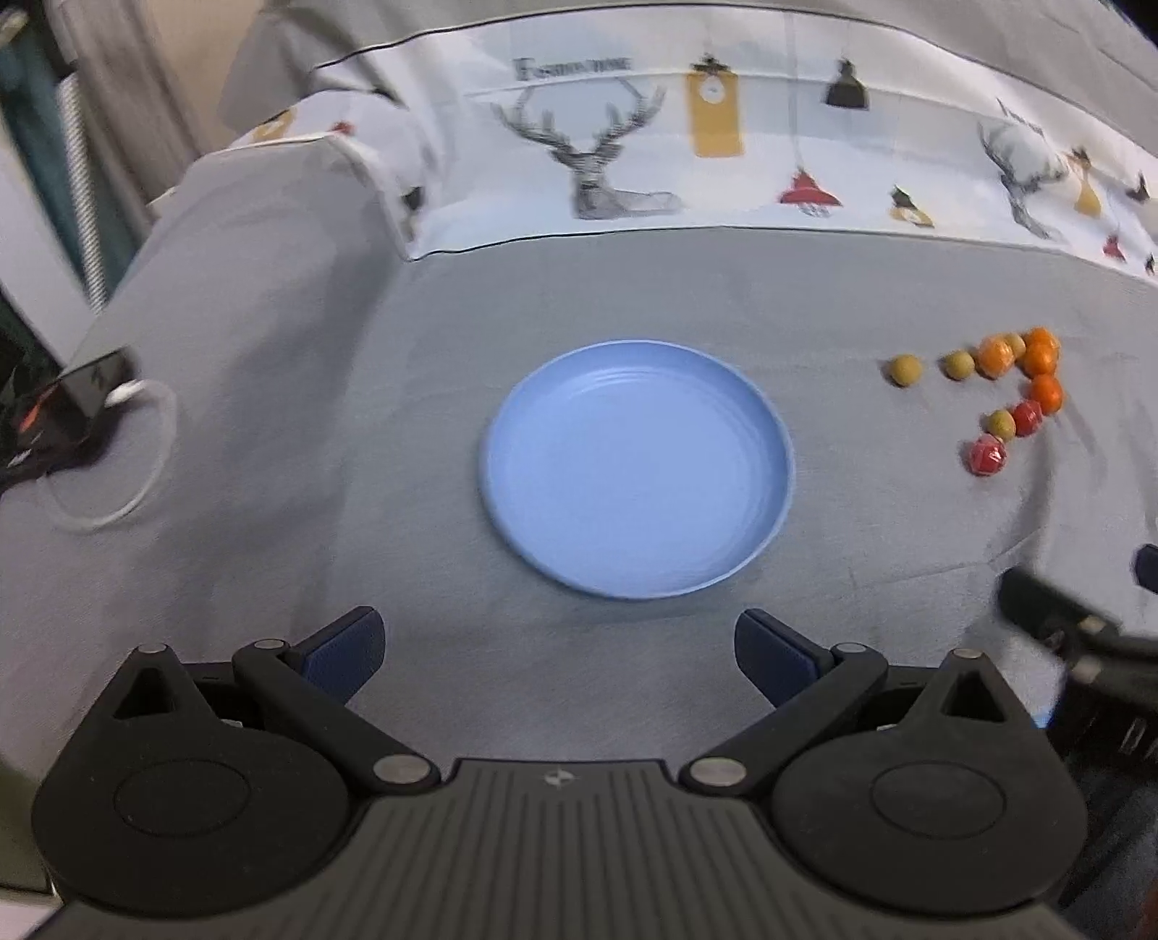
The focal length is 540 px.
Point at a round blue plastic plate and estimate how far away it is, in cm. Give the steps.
Pixel: (637, 470)
Opposite edges: (479, 470), (792, 470)
Apparent size = 792 - 479 = 313 px
Actual size ≈ 20.5 cm
Distance from the camera = focal length * actual size / apparent size = 540 * 20.5 / 313 = 35.4 cm
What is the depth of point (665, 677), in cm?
29.1
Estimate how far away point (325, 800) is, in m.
0.05
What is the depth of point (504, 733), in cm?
28.3
